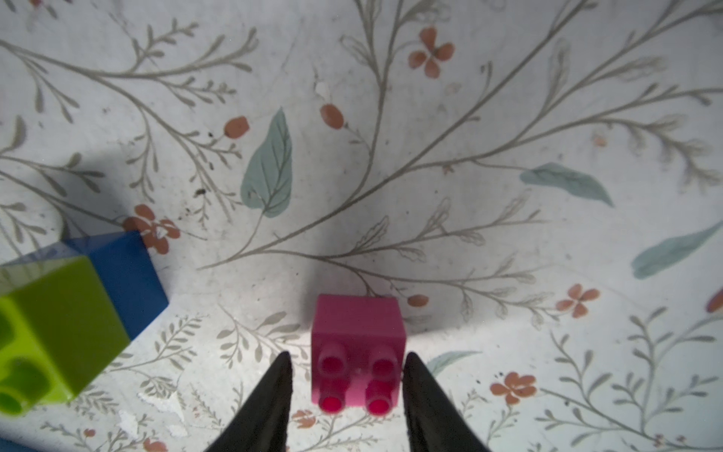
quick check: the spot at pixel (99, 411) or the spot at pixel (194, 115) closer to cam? spot at pixel (194, 115)
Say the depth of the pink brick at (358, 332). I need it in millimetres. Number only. 83
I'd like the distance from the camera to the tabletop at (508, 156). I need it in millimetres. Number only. 83
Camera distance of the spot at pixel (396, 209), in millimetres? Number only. 90
